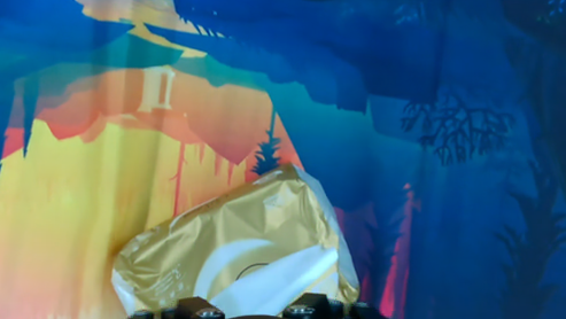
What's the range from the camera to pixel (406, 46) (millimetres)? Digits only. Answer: 345
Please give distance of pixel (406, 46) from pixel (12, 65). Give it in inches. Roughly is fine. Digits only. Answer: 10
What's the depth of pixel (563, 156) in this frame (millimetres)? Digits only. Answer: 357
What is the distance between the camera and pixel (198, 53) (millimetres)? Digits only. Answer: 336
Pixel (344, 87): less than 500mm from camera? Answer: yes
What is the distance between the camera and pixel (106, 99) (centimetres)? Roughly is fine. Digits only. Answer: 33
